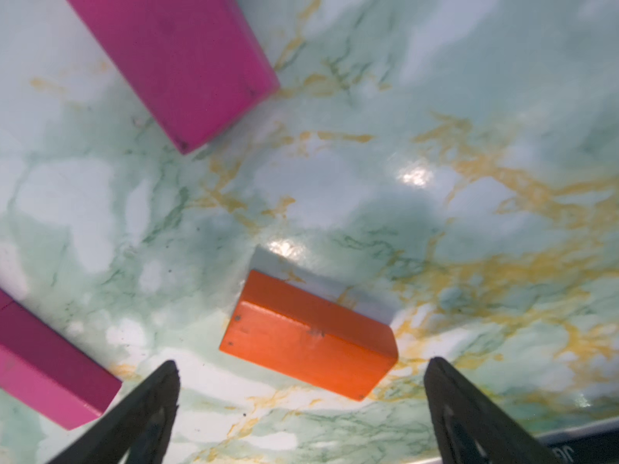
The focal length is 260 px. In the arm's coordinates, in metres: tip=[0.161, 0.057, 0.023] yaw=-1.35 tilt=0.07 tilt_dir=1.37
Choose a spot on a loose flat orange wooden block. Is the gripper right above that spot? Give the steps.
Loose flat orange wooden block: at (311, 333)
Where the gripper would land: (297, 366)
Offset right in the picture ~ 0.005 m
Offset up in the picture ~ 0.016 m
Picture right, in the arm's axes = (cos(yaw), sin(yaw)) = (cos(-1.35), sin(-1.35)) = (0.219, -0.976)
Picture up, in the arm's axes = (-sin(yaw), cos(yaw)) = (0.976, 0.219)
Move = offset right * picture right + offset up * picture up = 0.005 * (0.219, -0.976) + 0.016 * (0.976, 0.219) = (0.017, -0.001) m
New position = tip + move = (0.161, 0.057) + (0.017, -0.001) = (0.178, 0.056) m
Distance to move = sqrt(0.017**2 + (-0.001)**2) = 0.017 m
Lined up (within 0.02 m)? 0.017 < 0.02, so yes
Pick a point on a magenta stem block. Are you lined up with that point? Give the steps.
Magenta stem block: at (183, 63)
Where the gripper would land: (297, 366)
Offset right in the picture ~ -0.026 m
Offset up in the picture ~ 0.092 m
Picture right, in the arm's axes = (cos(yaw), sin(yaw)) = (cos(-1.35), sin(-1.35)) = (0.219, -0.976)
Picture up, in the arm's axes = (-sin(yaw), cos(yaw)) = (0.976, 0.219)
Move = offset right * picture right + offset up * picture up = -0.026 * (0.219, -0.976) + 0.092 * (0.976, 0.219) = (0.084, 0.046) m
New position = tip + move = (0.161, 0.057) + (0.084, 0.046) = (0.245, 0.103) m
Distance to move = sqrt(0.084**2 + 0.046**2) = 0.096 m
Lined up (within 0.02 m)? 0.096 >= 0.02, so no
